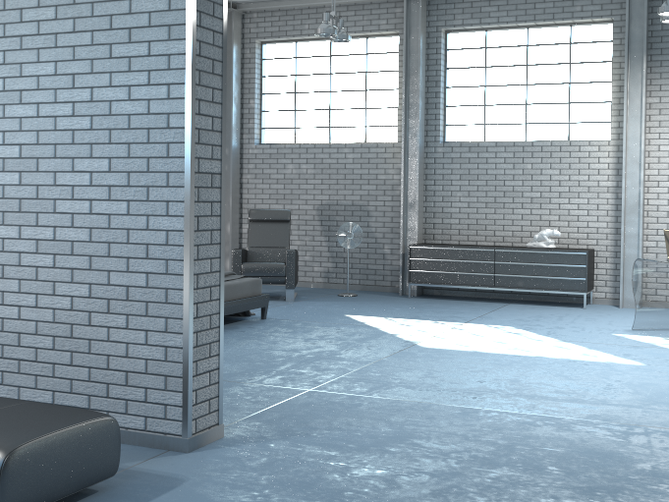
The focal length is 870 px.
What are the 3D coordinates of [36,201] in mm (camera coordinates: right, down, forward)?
(-1567, -262, 4704)

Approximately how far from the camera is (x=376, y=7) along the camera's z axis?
1162 centimetres

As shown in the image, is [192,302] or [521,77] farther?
[521,77]

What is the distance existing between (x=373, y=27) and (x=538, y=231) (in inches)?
140

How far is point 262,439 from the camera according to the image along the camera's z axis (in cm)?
459

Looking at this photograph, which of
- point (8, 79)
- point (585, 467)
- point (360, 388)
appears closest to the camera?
point (585, 467)

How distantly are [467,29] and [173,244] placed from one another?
25.9 feet

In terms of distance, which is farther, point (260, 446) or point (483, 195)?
point (483, 195)

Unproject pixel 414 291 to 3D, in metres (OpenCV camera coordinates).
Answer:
(1.04, 0.52, 11.36)

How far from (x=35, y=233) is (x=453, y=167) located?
7323mm

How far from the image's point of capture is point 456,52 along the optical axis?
1137 cm

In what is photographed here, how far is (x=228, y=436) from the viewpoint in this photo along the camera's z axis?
464 centimetres

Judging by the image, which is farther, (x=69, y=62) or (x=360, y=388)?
(x=360, y=388)

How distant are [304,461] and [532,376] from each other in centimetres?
253

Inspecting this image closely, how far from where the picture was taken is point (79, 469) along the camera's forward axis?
3.62 meters

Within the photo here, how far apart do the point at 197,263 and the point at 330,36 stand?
6301 mm

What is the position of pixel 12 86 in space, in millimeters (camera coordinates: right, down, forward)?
(-1716, -878, 4740)

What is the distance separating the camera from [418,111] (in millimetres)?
11124

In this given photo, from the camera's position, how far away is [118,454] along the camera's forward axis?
151 inches

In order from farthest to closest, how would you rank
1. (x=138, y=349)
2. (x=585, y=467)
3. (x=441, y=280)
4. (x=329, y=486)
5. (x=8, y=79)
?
(x=441, y=280)
(x=8, y=79)
(x=138, y=349)
(x=585, y=467)
(x=329, y=486)

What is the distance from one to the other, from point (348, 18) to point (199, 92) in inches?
311

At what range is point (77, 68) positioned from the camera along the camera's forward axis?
4547mm

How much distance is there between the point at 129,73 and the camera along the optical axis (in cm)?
441
